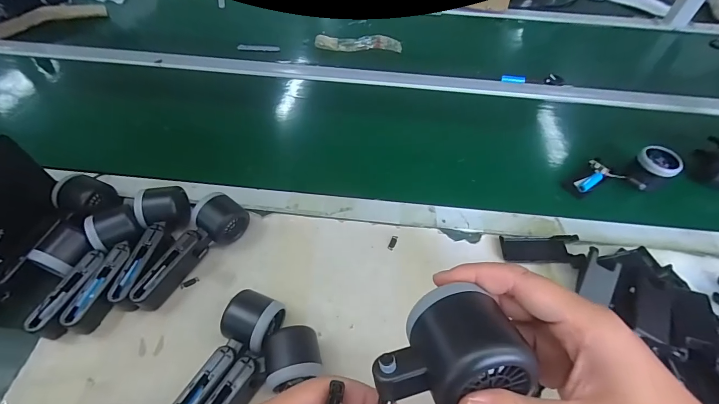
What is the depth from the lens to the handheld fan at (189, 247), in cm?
45.6
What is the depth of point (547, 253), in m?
0.48
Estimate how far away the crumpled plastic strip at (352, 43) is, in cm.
81.2
